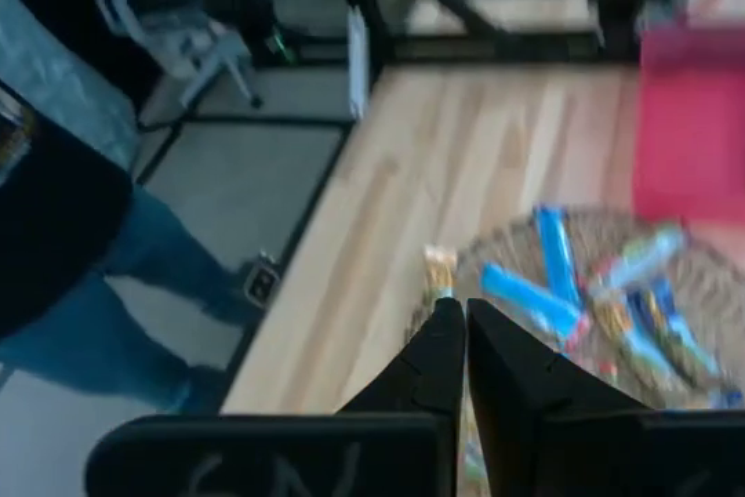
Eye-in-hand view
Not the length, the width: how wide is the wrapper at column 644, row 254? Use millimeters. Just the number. 39
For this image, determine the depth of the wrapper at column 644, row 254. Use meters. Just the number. 0.458
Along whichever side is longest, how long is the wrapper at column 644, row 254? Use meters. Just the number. 0.115
